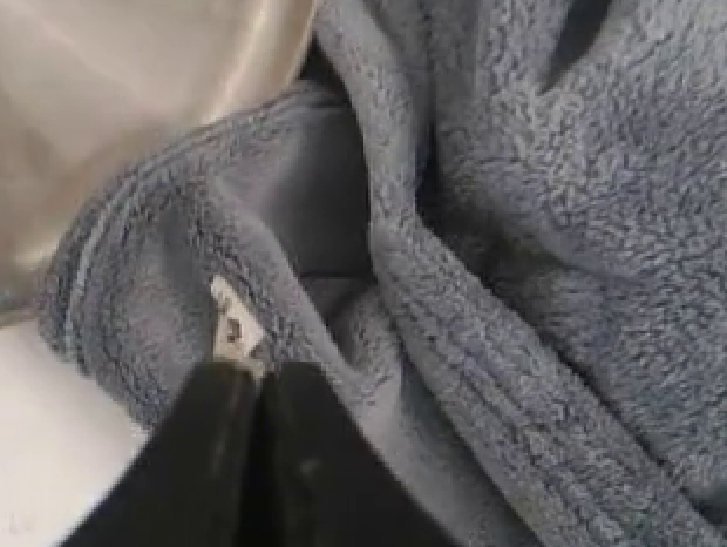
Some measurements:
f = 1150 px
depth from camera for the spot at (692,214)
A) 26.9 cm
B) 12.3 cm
A)

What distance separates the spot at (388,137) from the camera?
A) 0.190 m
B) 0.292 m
B)

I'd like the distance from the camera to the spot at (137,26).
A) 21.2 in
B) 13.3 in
B)

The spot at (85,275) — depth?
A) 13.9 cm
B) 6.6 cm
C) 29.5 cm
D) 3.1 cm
C)

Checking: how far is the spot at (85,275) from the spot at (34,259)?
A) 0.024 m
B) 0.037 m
B)

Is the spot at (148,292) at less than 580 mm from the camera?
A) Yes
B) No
A)

